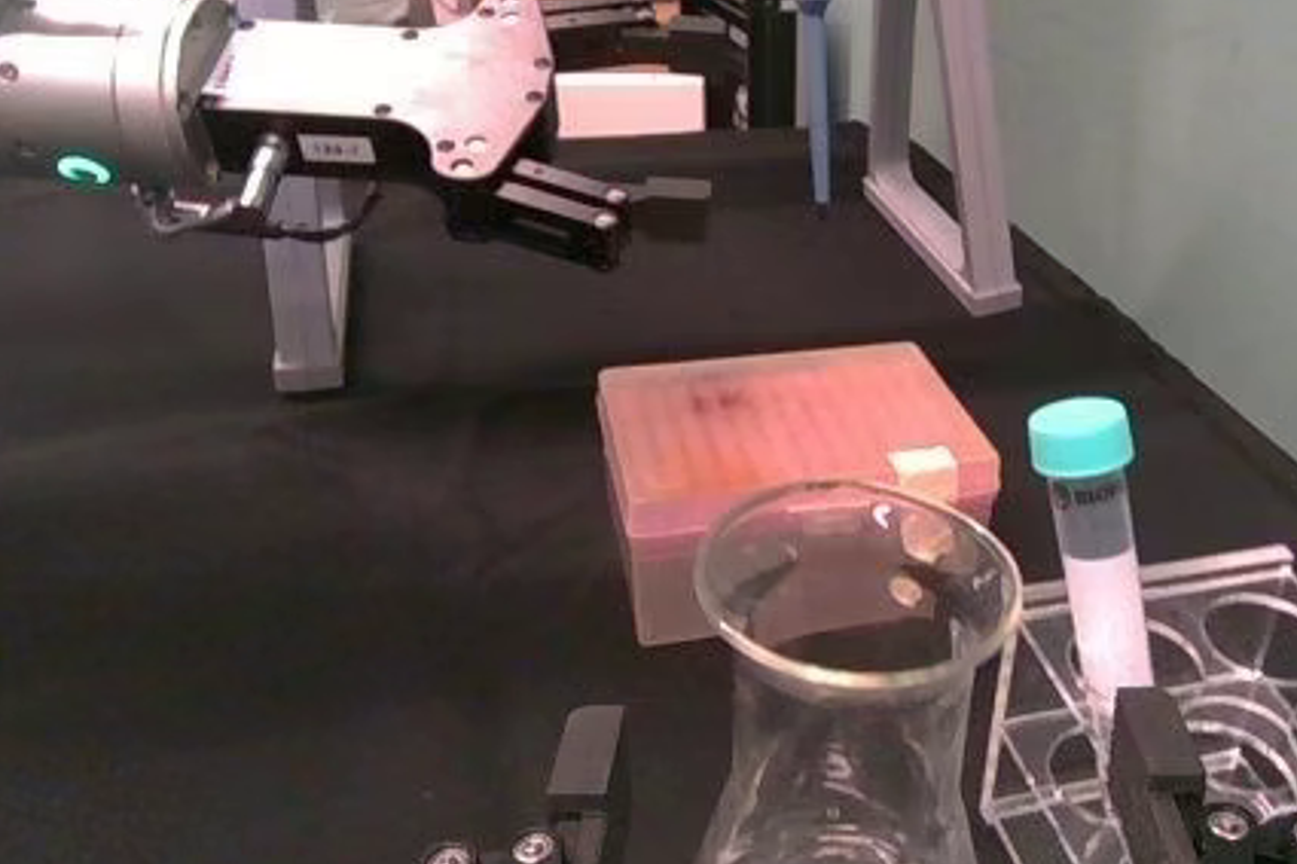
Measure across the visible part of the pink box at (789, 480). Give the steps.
True size ≈ 11.8 cm
Edges: (618, 509), (991, 447)
Size in the image = √((991 - 618)² + (509 - 447)²) = 378 px
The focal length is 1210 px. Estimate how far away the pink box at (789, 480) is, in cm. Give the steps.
Distance = focal length · true size / size in the image = 1210 · 11.8 / 378 = 37.8 cm
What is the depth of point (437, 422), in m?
0.48
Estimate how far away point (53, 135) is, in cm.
33.9
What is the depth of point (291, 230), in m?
0.40
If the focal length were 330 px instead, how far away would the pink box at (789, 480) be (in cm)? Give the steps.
Distance = focal length · true size / size in the image = 330 · 11.8 / 378 = 10.3 cm
